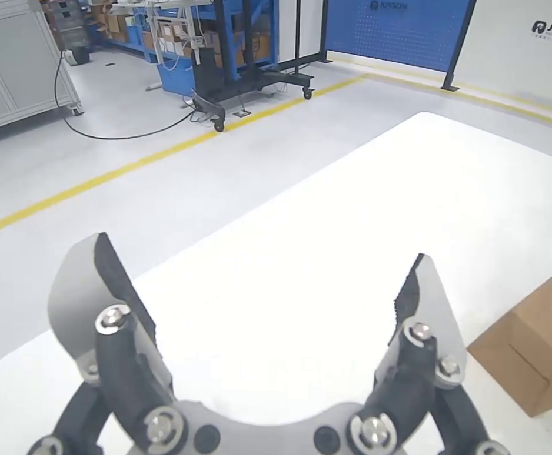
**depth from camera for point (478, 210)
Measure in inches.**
18.4 in

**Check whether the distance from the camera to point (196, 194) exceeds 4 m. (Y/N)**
N

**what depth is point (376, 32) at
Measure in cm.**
290.1 cm

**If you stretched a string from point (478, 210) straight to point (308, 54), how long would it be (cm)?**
342.3 cm

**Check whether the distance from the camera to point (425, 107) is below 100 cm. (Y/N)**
N

